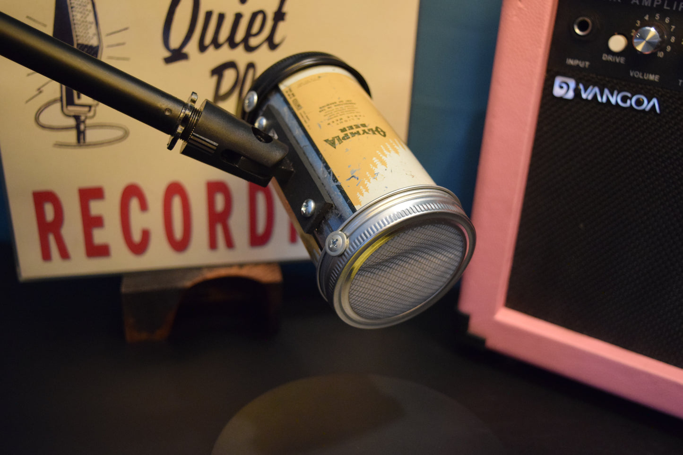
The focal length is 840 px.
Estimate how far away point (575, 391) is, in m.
0.48
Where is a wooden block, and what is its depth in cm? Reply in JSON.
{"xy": [178, 283], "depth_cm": 49.7}
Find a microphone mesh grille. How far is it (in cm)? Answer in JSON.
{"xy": [407, 270], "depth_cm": 38.7}
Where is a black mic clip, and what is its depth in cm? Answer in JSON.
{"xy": [227, 141], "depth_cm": 37.1}
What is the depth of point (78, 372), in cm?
47.4
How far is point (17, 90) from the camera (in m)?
0.47
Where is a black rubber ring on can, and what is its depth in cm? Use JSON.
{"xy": [290, 70], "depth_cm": 42.4}
